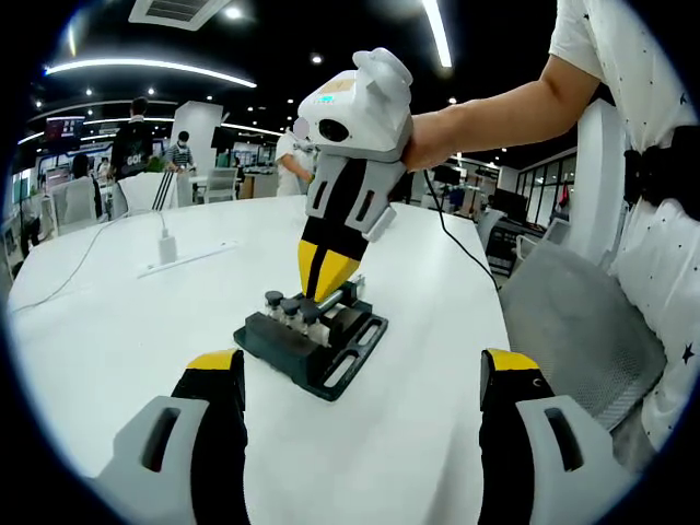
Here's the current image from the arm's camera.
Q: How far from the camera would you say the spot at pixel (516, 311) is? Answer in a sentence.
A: The camera is 34.5 cm from the spot at pixel (516, 311).
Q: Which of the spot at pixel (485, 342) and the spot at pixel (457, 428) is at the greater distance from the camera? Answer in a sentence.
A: The spot at pixel (485, 342) is farther.
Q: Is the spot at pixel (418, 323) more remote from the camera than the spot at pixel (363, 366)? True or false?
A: True.
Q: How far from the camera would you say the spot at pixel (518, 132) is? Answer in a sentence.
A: It's about 17.4 cm away.
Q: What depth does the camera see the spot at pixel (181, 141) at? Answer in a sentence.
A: The camera is 284.7 cm from the spot at pixel (181, 141).
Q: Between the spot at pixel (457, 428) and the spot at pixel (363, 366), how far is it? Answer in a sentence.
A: It comes to 11.9 cm.
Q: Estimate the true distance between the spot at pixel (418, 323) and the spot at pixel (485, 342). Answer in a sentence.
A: I get 10.8 cm.
